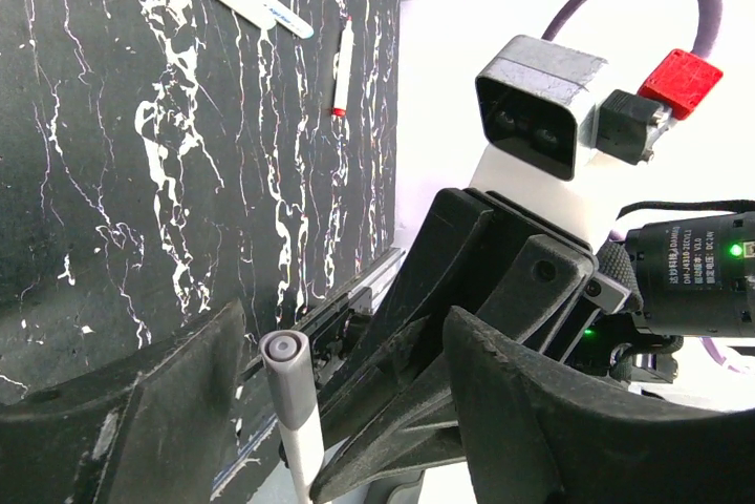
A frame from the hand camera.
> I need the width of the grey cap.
0.011 m.
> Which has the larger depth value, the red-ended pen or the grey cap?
The red-ended pen.
